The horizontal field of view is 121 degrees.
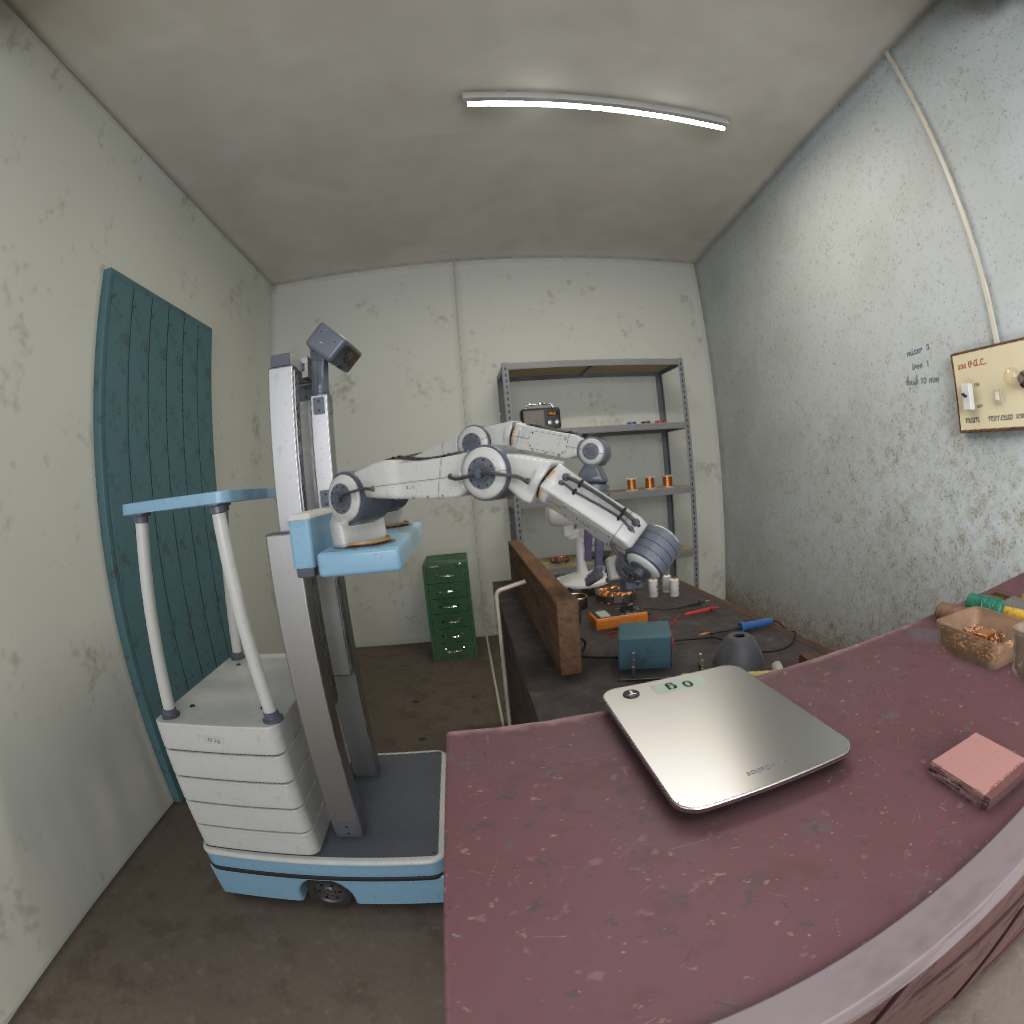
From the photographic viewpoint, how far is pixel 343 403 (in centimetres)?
313.5

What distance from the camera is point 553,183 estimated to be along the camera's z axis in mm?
2205

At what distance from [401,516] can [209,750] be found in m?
0.838

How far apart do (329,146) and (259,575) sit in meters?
2.384

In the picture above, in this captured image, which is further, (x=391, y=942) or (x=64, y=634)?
(x=64, y=634)

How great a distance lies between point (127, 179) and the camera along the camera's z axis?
46.28 inches

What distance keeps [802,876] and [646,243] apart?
3599 millimetres

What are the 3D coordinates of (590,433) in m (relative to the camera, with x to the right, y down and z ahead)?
(0.527, -0.527, 3.188)

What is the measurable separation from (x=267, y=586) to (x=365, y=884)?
2.209m

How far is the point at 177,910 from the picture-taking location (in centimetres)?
80.7

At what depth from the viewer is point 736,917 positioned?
0.185m

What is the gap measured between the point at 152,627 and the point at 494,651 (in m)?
2.345

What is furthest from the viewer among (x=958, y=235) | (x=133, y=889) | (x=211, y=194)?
(x=211, y=194)

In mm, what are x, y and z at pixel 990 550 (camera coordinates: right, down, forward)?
(1633, 131, 1068)

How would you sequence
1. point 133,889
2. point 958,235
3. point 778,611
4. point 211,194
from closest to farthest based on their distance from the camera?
1. point 133,889
2. point 958,235
3. point 211,194
4. point 778,611

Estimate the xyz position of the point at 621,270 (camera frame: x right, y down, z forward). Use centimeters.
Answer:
(82.7, -182.3, 327.7)

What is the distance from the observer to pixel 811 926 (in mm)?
160

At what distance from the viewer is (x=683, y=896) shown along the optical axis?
213mm

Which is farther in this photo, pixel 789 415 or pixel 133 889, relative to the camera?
pixel 789 415

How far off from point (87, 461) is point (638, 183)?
2893 mm

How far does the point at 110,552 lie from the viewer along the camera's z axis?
1.257 metres

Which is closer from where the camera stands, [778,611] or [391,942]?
[391,942]

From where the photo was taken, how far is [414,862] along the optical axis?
947 millimetres
